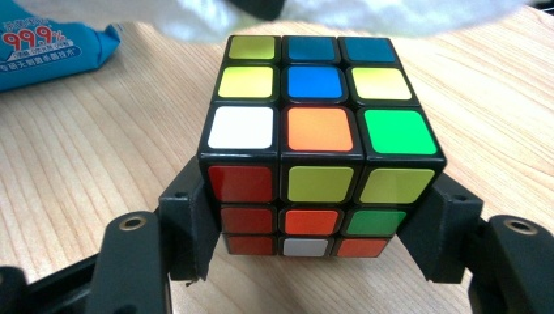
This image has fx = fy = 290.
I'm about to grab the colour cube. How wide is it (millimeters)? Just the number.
49
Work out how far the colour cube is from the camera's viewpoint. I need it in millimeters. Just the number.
56
